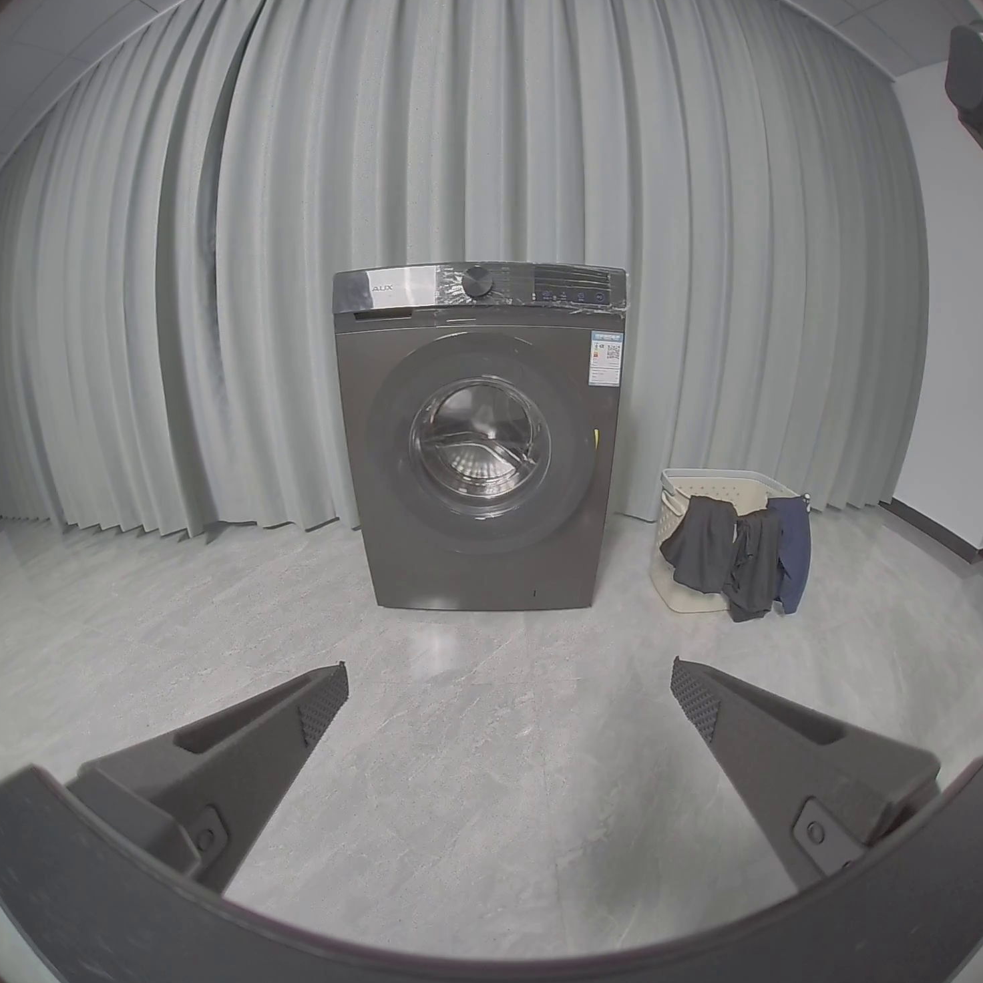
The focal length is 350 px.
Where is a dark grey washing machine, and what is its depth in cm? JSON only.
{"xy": [478, 375], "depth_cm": 64.5}
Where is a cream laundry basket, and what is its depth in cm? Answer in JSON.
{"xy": [745, 489], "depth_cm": 96.9}
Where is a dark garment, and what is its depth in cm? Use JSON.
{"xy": [794, 514], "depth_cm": 71.4}
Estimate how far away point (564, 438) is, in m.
0.686
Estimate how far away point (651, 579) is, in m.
1.042
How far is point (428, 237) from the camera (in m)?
0.938
